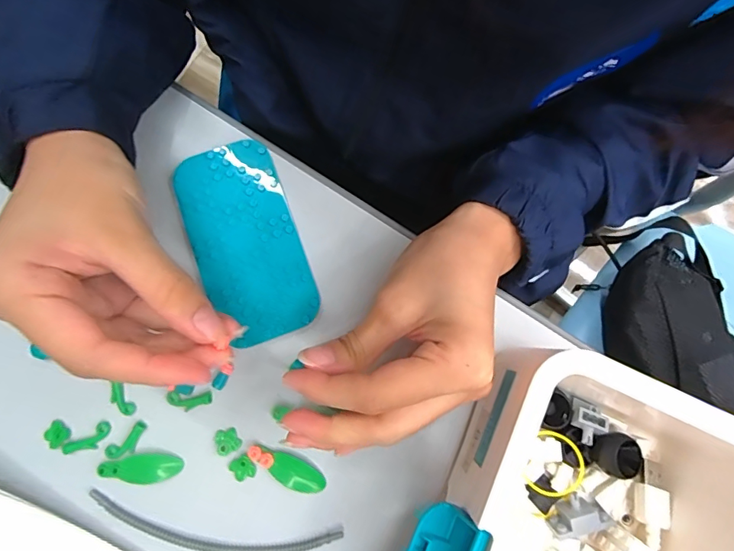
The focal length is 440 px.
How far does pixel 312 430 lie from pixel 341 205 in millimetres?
137

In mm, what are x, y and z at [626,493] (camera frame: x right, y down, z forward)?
(141, 118, 246)

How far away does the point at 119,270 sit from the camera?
18.1 cm

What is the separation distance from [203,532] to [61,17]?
11.13 inches

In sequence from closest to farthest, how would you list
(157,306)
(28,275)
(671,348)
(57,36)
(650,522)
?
1. (28,275)
2. (157,306)
3. (57,36)
4. (650,522)
5. (671,348)

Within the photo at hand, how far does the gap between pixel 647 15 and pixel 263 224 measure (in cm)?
22.4

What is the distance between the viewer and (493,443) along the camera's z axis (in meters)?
0.206

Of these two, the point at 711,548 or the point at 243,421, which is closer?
the point at 711,548

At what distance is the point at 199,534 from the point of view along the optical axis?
0.851 ft

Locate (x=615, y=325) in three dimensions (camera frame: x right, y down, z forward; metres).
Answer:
(0.282, 0.055, 0.500)

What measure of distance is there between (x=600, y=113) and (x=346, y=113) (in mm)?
169

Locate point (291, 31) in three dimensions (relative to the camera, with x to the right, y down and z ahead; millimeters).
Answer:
(-49, -157, 272)

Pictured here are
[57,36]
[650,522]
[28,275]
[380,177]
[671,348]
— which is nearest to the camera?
[28,275]

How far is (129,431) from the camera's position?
26.4cm

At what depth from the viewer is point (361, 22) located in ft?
0.822

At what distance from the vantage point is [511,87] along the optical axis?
0.738 ft

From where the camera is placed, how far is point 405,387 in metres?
0.189

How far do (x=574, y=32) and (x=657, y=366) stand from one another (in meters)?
0.406

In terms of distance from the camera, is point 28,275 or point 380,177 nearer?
point 28,275

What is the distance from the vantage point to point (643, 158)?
0.290m

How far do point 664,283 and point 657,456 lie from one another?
0.292 meters

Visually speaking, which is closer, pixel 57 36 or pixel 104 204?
pixel 104 204

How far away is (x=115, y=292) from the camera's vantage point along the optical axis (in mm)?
207
